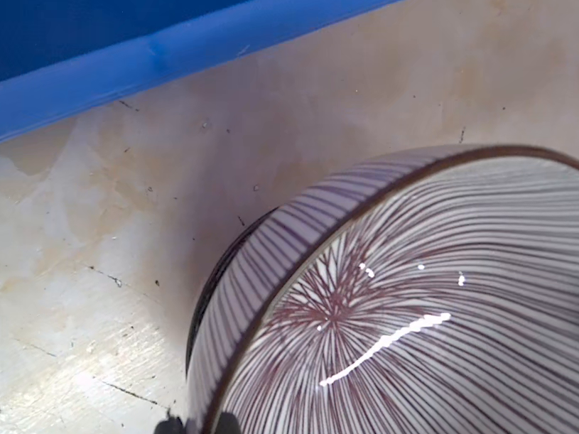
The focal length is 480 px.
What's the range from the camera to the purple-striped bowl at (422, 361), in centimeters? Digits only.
15.8
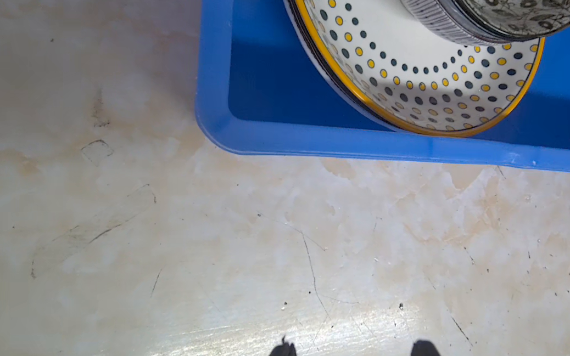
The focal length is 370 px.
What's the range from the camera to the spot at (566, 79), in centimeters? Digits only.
31.1
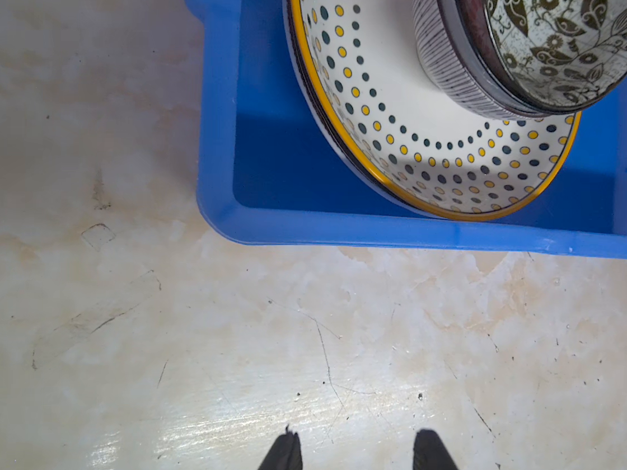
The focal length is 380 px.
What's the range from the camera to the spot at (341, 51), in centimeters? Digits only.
20.9
